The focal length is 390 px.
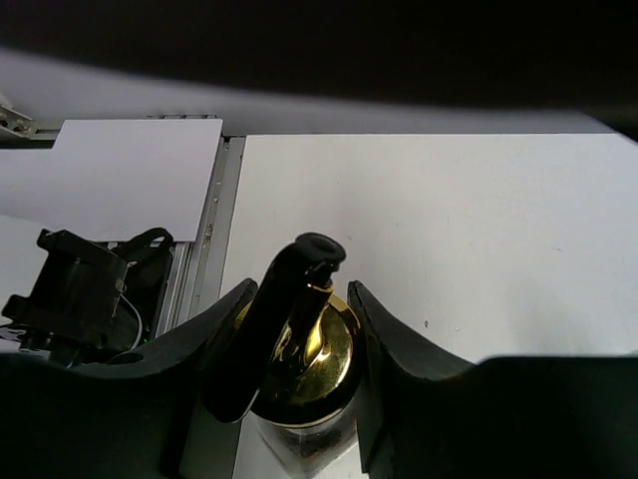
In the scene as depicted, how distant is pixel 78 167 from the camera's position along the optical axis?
1.614ft

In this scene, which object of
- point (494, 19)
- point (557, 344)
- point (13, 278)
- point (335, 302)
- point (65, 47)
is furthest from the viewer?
point (65, 47)

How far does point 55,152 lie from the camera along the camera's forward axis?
19.92 inches

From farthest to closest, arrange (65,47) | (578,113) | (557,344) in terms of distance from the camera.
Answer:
(578,113)
(65,47)
(557,344)

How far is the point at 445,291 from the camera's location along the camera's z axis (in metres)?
0.391

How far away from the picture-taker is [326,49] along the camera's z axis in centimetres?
44.0

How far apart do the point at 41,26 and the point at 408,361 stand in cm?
54.8

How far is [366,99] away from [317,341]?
45.3cm

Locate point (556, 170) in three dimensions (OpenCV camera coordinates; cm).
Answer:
(28.2, -8.9, 45.9)

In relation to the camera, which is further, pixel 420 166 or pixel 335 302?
pixel 420 166

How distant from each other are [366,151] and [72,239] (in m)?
0.341

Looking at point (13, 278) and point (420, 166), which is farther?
point (420, 166)

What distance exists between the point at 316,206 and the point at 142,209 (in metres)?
0.204

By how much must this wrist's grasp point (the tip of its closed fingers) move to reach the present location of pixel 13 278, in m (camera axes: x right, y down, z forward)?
(-0.185, 0.004, 0.092)

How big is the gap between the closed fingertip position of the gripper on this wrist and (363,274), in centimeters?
26.1

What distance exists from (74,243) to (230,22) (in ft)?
0.962

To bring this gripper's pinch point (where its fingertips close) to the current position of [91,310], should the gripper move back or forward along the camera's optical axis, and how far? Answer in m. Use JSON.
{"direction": "forward", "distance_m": 0.120}

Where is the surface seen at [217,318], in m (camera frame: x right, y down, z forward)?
(-0.027, 0.019, 0.102)

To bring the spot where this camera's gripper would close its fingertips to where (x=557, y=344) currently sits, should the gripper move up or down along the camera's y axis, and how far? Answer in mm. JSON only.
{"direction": "down", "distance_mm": 76}

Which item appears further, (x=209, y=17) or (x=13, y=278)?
(x=209, y=17)

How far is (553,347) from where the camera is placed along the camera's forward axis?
1.174 feet

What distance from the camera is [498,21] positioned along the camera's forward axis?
40.6 cm

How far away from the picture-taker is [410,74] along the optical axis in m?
0.464

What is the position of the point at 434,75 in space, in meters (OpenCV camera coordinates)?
(0.137, -0.203, 0.464)

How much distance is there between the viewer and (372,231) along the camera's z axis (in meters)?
0.431

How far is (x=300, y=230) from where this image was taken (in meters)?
0.436

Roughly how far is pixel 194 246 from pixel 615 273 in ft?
1.449
